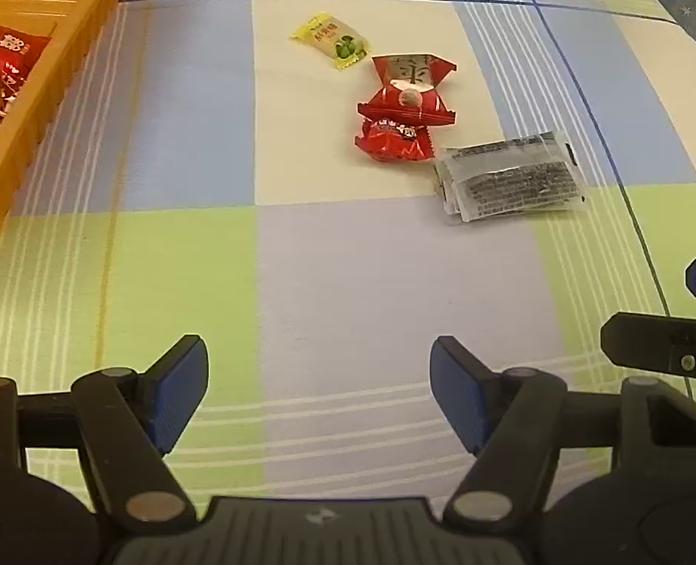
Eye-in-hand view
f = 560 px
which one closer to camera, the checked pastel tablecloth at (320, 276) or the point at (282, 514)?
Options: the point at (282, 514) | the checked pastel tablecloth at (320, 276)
the point at (282, 514)
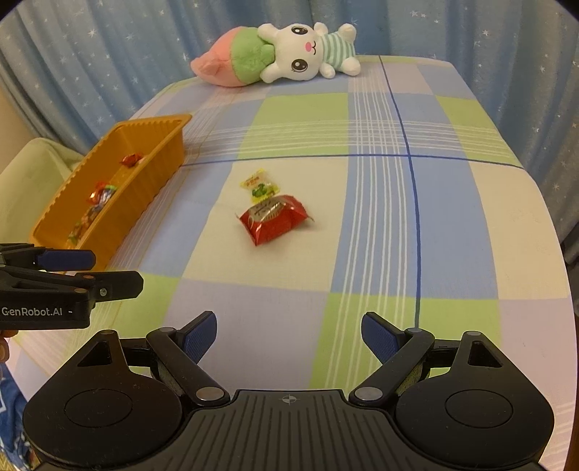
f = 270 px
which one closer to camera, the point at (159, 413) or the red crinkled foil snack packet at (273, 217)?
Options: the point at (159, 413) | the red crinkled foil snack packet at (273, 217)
the point at (159, 413)
